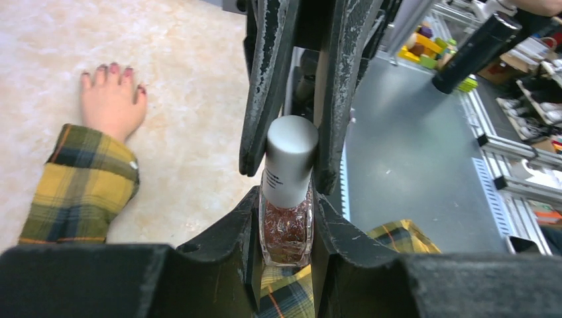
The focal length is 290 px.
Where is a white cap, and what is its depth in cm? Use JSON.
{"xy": [291, 132], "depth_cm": 8.3}
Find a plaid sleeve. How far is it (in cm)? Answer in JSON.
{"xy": [88, 183], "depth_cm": 32.9}
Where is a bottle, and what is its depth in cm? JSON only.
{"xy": [285, 193], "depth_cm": 9.7}
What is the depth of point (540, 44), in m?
2.583
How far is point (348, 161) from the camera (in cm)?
55.0
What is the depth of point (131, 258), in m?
0.033
